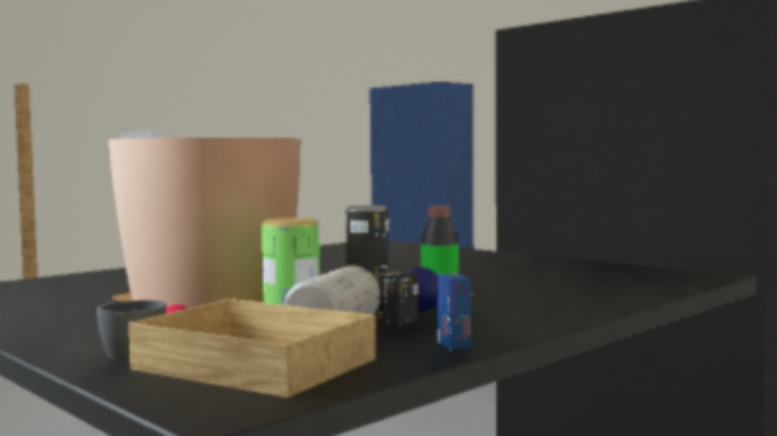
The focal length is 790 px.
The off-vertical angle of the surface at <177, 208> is 5°.
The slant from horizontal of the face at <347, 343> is 90°.
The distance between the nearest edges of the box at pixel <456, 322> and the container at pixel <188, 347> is 3.2 inches.
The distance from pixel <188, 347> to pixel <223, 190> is 11.7 inches.
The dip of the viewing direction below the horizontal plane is 5°.
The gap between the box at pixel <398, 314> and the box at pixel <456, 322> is 3.3 inches.
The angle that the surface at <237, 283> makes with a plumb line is 8°.
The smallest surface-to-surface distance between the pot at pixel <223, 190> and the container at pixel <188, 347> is 4.9 inches.
